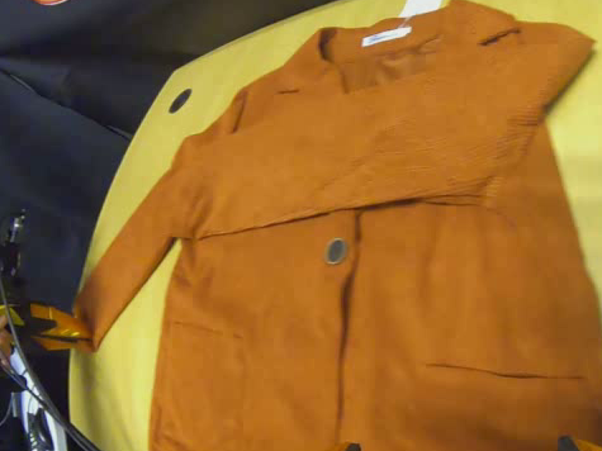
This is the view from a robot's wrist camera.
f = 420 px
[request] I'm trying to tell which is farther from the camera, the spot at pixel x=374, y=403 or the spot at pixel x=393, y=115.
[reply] the spot at pixel x=393, y=115
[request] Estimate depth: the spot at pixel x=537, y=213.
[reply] 0.220 m
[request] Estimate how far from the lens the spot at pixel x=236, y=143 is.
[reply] 0.470 m
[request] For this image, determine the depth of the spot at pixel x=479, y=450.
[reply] 0.188 m
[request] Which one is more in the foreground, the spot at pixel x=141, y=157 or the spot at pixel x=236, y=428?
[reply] the spot at pixel x=236, y=428
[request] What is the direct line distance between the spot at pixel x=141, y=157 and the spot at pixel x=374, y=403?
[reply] 0.632 m
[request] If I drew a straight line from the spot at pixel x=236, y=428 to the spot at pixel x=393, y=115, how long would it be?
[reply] 0.329 m
